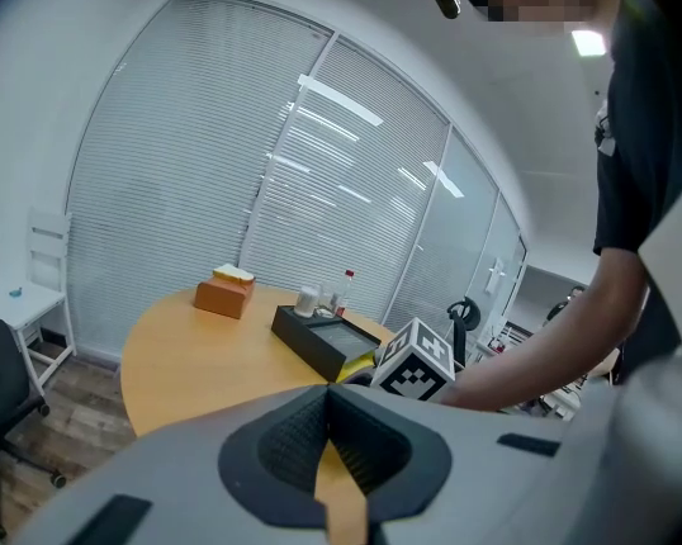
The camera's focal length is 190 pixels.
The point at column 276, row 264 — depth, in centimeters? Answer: The camera is 101.7 cm from the point at column 276, row 264.
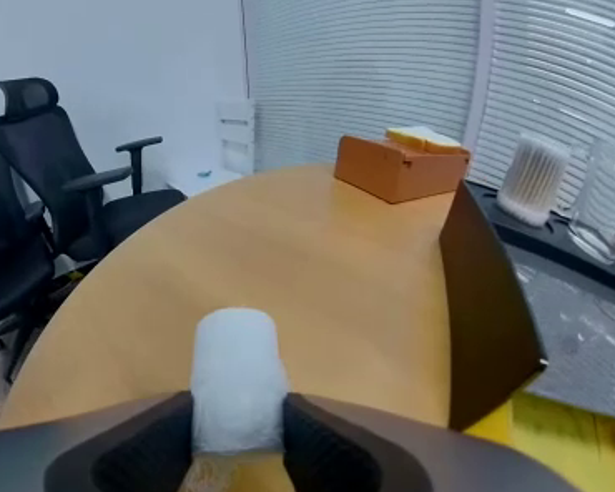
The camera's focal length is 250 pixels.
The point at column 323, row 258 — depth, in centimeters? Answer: The camera is 27.0 cm from the point at column 323, row 258.
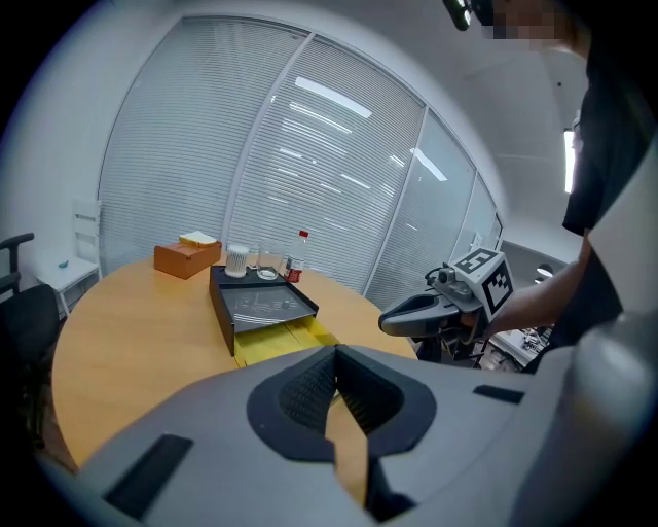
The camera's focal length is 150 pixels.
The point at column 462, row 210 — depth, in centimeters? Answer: The camera is 139.7 cm from the point at column 462, row 210.
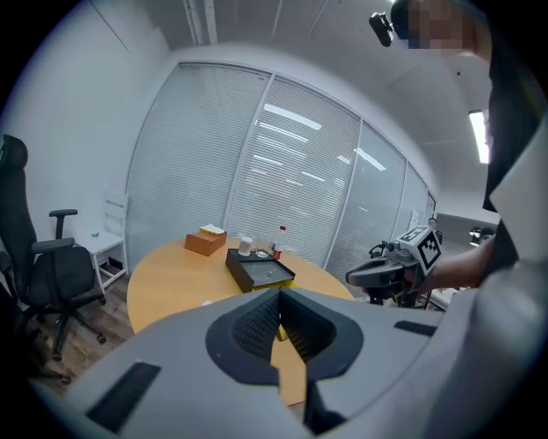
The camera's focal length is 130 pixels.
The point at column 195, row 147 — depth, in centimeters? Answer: The camera is 92.3 cm from the point at column 195, row 147.
